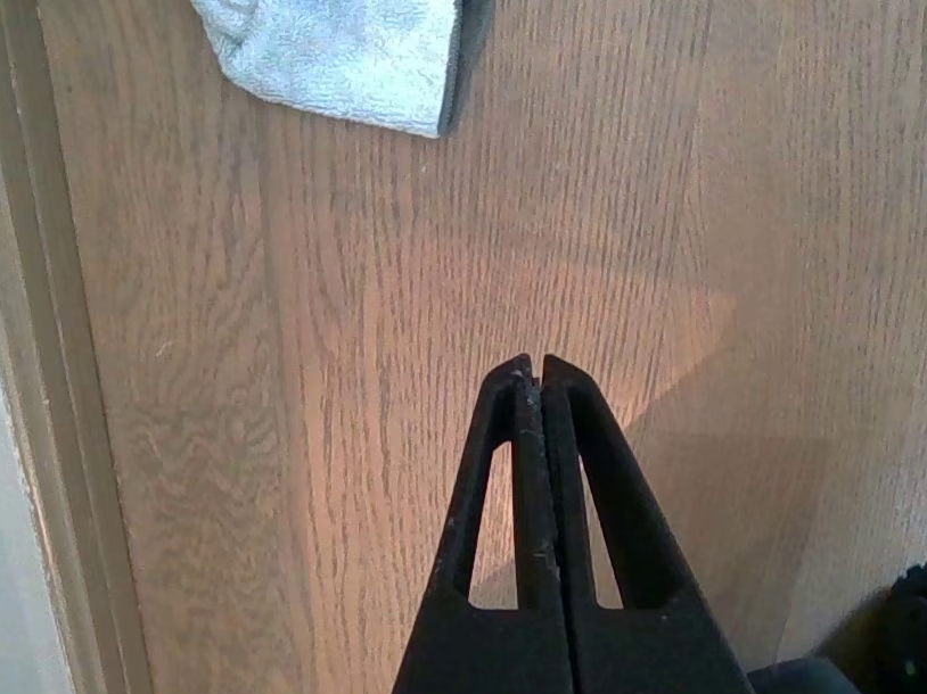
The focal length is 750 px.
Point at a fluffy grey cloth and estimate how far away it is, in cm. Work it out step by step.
Pixel: (343, 58)
Edges: (222, 68), (458, 68)
Apparent span = 458 − 222 = 236 px
Real span ≈ 12.8 cm
Depth = focal length × real span ÷ apparent span = 750 × 12.8 ÷ 236 = 40.7 cm
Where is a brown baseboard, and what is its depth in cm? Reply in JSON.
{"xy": [59, 462], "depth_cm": 45.7}
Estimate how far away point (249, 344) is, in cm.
48.8
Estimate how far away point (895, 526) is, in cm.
53.9
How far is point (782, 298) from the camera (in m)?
0.473
